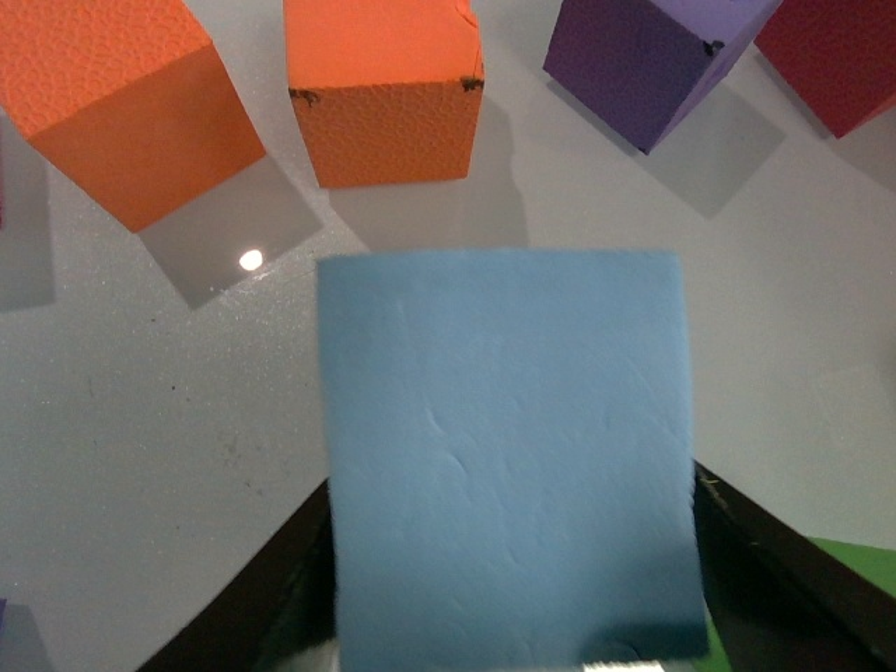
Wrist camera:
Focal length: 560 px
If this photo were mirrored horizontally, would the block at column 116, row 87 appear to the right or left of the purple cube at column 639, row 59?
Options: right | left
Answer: right
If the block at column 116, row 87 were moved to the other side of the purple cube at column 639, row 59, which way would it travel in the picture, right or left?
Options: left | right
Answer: right
